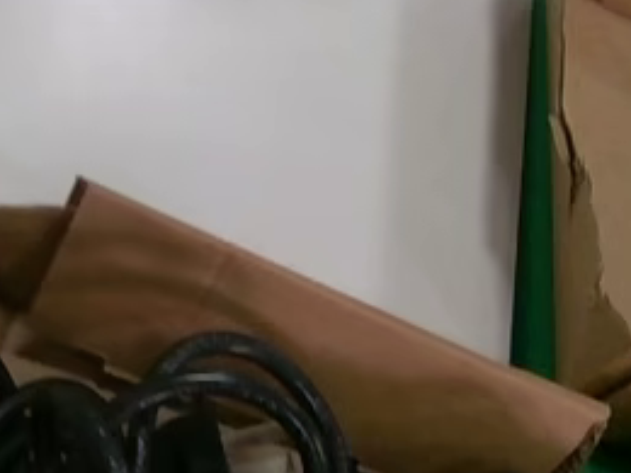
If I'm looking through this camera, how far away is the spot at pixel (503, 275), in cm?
38.3
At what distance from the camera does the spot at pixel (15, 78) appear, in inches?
13.1
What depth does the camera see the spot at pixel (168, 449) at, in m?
0.242
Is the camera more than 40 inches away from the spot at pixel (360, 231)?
No
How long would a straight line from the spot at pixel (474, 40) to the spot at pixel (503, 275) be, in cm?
12.2
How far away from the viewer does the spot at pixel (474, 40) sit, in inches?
17.7
